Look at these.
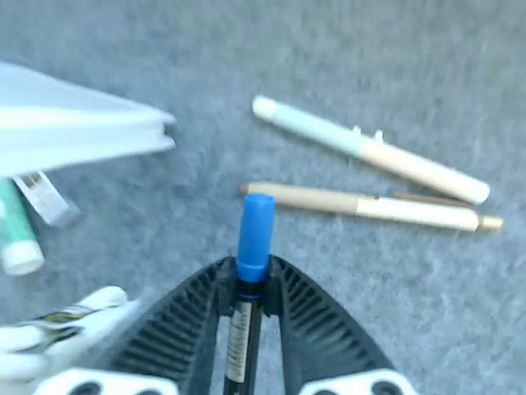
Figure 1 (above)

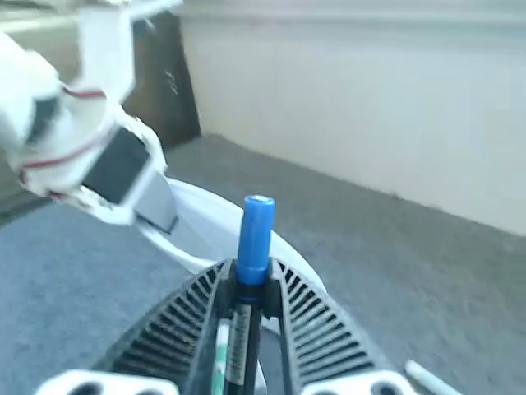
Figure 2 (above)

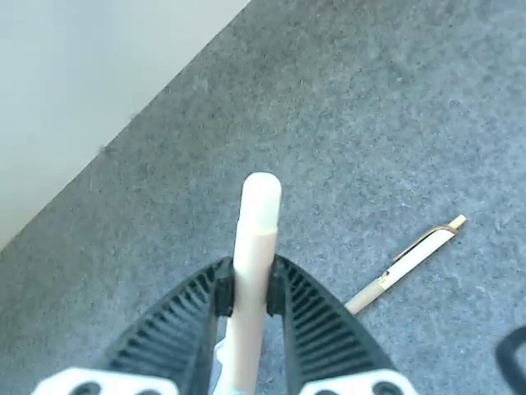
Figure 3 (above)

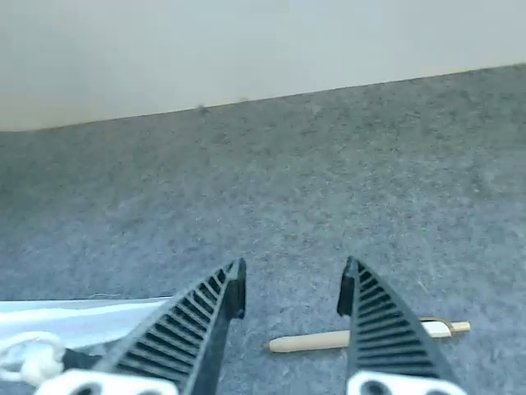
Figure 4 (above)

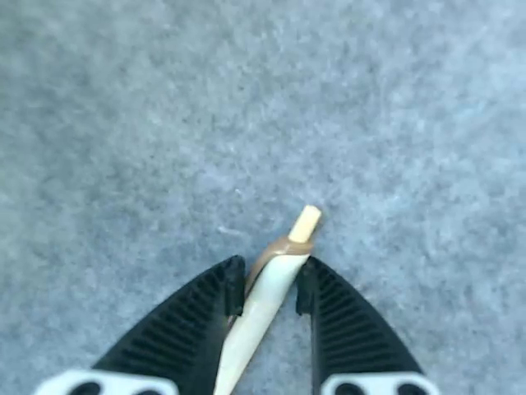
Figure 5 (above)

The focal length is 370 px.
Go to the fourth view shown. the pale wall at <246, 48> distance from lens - 42.6 cm
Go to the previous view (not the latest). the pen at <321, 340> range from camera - 27.1 cm
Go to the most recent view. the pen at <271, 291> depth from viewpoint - 11.5 cm
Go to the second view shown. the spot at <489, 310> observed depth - 37.5 cm
